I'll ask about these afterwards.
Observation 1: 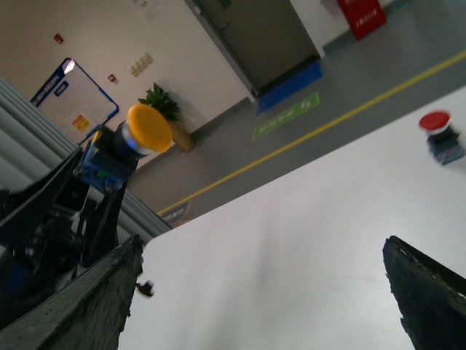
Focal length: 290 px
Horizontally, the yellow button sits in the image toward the left.
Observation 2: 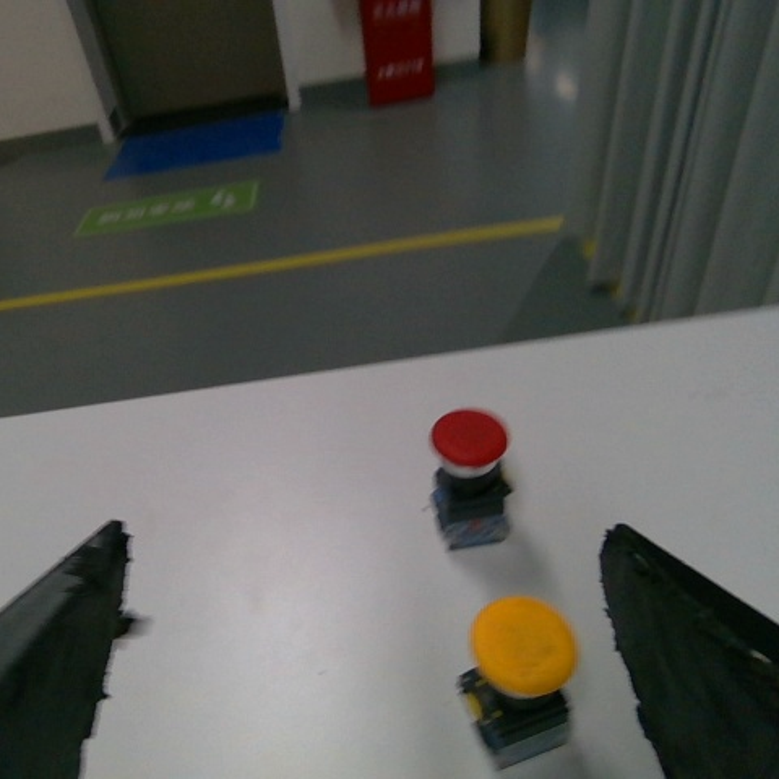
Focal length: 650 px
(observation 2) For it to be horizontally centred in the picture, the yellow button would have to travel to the left.
